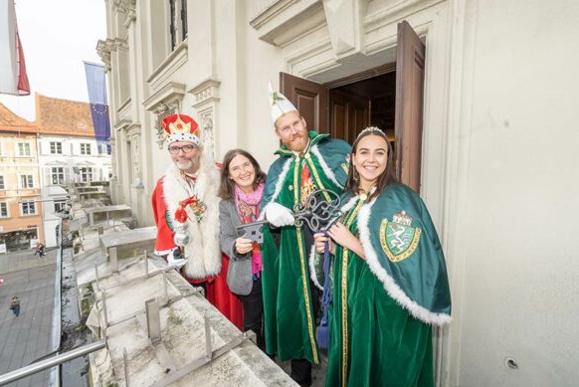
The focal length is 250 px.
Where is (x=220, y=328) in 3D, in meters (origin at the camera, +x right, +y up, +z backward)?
(-0.39, -0.77, -1.45)

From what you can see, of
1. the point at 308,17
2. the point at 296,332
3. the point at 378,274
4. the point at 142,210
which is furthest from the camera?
the point at 142,210

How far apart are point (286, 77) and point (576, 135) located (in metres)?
2.41

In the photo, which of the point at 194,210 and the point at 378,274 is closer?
the point at 378,274

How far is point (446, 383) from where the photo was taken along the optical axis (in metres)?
2.17

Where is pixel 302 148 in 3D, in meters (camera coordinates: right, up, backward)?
(0.11, 0.37, -2.13)

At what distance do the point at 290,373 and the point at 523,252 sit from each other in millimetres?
2209

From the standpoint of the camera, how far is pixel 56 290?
11.8 feet

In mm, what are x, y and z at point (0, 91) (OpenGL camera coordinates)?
(-4104, 1455, -3697)

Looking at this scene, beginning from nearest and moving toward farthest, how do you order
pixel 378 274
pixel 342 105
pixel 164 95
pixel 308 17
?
pixel 378 274 < pixel 308 17 < pixel 342 105 < pixel 164 95

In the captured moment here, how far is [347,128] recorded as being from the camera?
382 centimetres

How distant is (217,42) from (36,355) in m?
13.3

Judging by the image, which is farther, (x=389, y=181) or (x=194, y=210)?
(x=194, y=210)

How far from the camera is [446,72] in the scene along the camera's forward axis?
2094 mm

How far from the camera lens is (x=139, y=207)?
31.5 ft

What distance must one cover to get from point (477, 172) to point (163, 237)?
9.48ft

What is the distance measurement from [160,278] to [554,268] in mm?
2906

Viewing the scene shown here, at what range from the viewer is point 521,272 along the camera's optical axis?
177 centimetres

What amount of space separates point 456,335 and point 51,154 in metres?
32.9

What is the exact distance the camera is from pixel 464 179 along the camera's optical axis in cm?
200

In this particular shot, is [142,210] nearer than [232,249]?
No

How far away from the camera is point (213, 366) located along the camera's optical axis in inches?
46.8

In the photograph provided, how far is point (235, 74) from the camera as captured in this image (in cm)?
423
